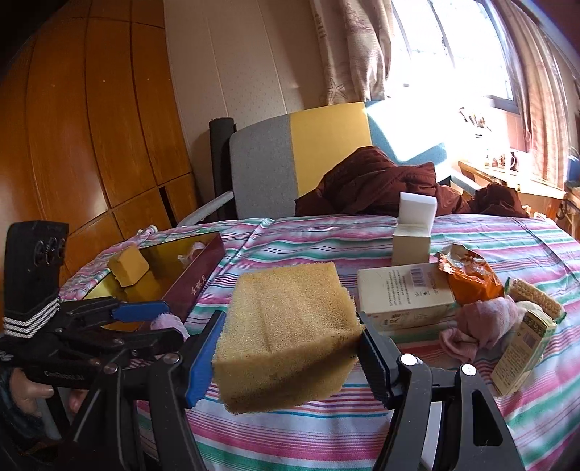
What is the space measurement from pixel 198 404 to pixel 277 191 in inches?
41.02

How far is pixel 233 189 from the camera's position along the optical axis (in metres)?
1.181

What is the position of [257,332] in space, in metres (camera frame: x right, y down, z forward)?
(-0.015, 0.037, 0.101)

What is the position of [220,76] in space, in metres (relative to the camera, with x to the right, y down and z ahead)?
(-0.461, -1.203, 1.091)

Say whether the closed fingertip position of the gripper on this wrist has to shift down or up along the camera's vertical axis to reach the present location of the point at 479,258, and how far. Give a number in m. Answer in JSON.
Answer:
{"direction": "up", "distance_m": 0.033}

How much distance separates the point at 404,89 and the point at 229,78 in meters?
1.076

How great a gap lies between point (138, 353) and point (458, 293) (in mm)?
273

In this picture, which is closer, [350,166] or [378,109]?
[350,166]

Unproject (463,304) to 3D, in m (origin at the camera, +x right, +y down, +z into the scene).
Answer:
(0.178, 0.051, 0.173)

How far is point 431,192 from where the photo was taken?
413 millimetres

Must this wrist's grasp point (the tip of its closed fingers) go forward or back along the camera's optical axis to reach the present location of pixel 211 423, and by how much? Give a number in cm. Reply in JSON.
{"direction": "forward", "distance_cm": 2.0}

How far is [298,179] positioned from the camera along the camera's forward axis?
3.408 ft

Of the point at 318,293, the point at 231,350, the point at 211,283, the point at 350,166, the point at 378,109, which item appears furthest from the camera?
the point at 378,109

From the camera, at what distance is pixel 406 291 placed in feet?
0.623

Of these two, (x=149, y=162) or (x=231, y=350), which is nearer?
(x=231, y=350)

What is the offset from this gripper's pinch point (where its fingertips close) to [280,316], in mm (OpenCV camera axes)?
(-5, -6, -20)

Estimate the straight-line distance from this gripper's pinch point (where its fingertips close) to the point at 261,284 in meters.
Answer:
0.026

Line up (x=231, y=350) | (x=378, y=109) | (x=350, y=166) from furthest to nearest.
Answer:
(x=378, y=109)
(x=350, y=166)
(x=231, y=350)

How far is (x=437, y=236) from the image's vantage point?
14.13 inches

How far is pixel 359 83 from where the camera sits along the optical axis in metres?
0.839

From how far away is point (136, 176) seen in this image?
1.041m

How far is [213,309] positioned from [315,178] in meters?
0.868

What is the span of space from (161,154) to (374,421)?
5.338 ft

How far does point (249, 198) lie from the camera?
116.5cm

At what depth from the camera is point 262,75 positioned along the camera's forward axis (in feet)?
3.431

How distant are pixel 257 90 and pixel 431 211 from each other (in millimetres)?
1333

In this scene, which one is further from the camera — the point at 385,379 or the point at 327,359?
the point at 327,359
